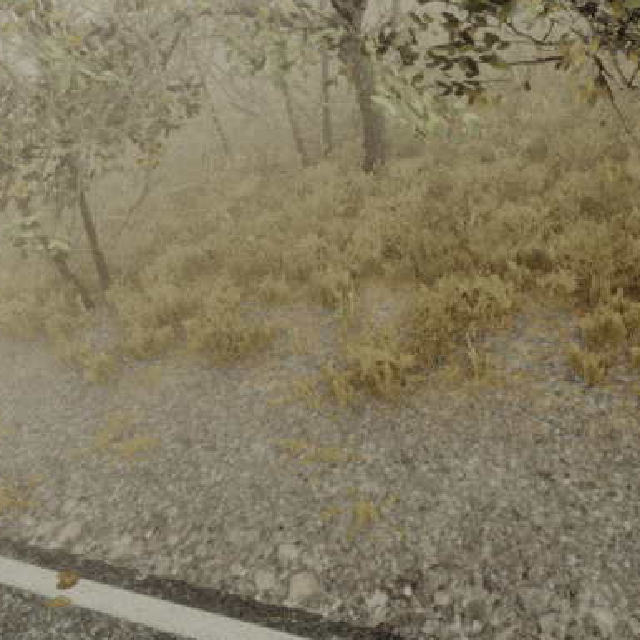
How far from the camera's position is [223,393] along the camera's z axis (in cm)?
535

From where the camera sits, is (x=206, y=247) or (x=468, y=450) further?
(x=206, y=247)

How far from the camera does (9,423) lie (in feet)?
18.6

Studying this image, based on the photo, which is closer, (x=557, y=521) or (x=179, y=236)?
(x=557, y=521)

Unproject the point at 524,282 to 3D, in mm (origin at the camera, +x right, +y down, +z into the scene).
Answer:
(2267, -442, 5859)

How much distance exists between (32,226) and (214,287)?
2403 mm

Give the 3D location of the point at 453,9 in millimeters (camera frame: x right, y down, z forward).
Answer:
(4353, -10163, 16243)

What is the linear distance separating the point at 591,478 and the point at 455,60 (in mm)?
3577

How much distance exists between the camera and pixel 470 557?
3679 mm

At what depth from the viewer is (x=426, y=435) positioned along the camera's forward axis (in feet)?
14.7

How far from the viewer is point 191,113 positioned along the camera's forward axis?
306 inches

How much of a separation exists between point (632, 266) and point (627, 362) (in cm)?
125

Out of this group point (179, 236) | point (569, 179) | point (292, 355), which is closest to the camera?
point (292, 355)

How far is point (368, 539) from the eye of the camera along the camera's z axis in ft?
12.8

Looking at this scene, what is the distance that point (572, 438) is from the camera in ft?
13.7

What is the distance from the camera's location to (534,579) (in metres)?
3.50

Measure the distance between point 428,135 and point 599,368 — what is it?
5.58 metres

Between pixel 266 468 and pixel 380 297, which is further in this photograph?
pixel 380 297

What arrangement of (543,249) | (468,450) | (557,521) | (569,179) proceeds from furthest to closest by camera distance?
(569,179)
(543,249)
(468,450)
(557,521)

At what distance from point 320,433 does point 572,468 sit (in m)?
1.97

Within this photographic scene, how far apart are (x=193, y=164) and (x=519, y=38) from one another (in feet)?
32.7

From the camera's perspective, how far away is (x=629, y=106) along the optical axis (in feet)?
25.1

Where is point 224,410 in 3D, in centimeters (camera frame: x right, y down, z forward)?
(-91, 83, 518)
